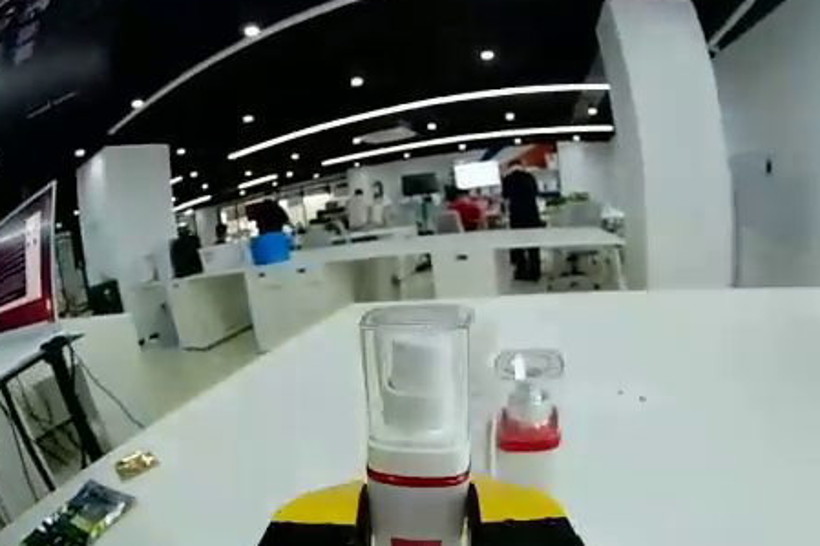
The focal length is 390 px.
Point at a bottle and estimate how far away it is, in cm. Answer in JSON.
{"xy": [415, 346], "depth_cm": 8.8}
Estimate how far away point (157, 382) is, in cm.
268.2
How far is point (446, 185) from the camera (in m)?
5.359
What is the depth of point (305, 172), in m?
5.318
